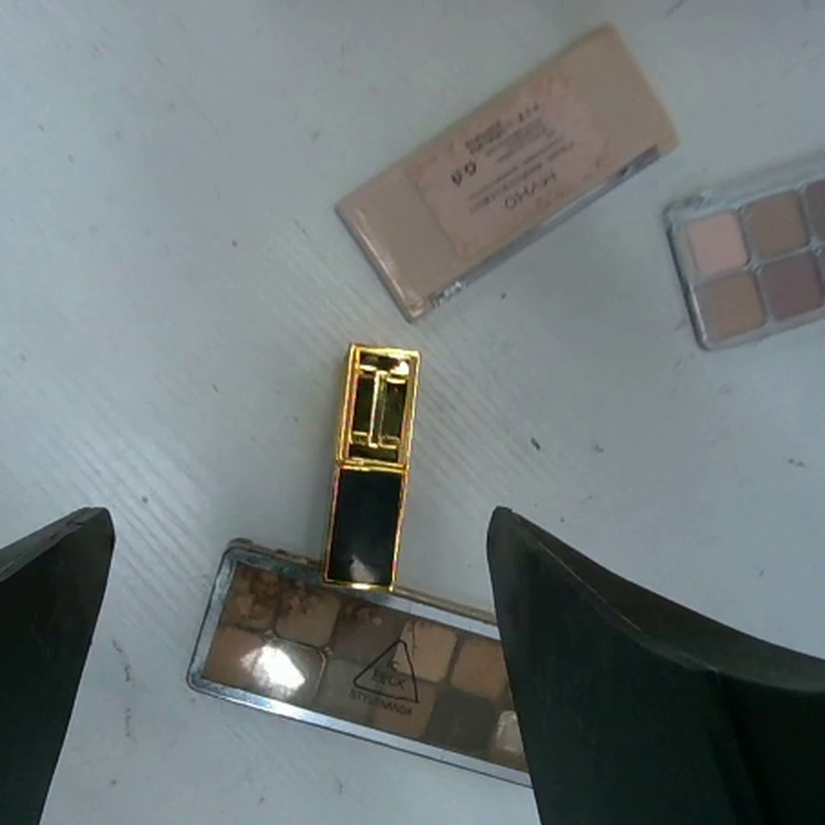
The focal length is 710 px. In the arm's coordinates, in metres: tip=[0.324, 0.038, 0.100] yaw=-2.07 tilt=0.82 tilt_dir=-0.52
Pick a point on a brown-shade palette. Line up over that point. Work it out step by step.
Brown-shade palette: pixel (793, 246)
Spot straight below the gripper: (301, 476)
Error right in the image ≈ 0.161 m
Error up in the image ≈ 0.079 m
Image right, in the arm's axes = (cos(yaw), sin(yaw)) = (cos(-2.07), sin(-2.07)) = (-0.479, -0.878)
Image up, in the arm's axes = (-sin(yaw), cos(yaw)) = (0.878, -0.479)
Move = error right · image right + error up · image up = 0.161 · (-0.479, -0.878) + 0.079 · (0.878, -0.479) = (-0.008, -0.179) m
Goal = tip + move = (0.324, 0.038) + (-0.008, -0.179) = (0.316, -0.141) m
Distance to move = √((-0.008)² + (-0.179)²) = 0.179 m
Lined up before the move (within 0.02 m)? 0.179 ≥ 0.02, so no
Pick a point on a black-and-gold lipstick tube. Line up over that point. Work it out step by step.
Black-and-gold lipstick tube: pixel (373, 446)
Spot straight below the gripper: (301, 476)
Error right in the image ≈ 0.021 m
Error up in the image ≈ 0.013 m
Image right, in the arm's axes = (cos(yaw), sin(yaw)) = (cos(-2.07), sin(-2.07)) = (-0.479, -0.878)
Image up, in the arm's axes = (-sin(yaw), cos(yaw)) = (0.878, -0.479)
Move = error right · image right + error up · image up = 0.021 · (-0.479, -0.878) + 0.013 · (0.878, -0.479) = (0.001, -0.025) m
Goal = tip + move = (0.324, 0.038) + (0.001, -0.025) = (0.325, 0.013) m
Distance to move = √(0.001² + (-0.025)²) = 0.025 m
Lined up before the move (within 0.02 m)? 0.025 ≥ 0.02, so no
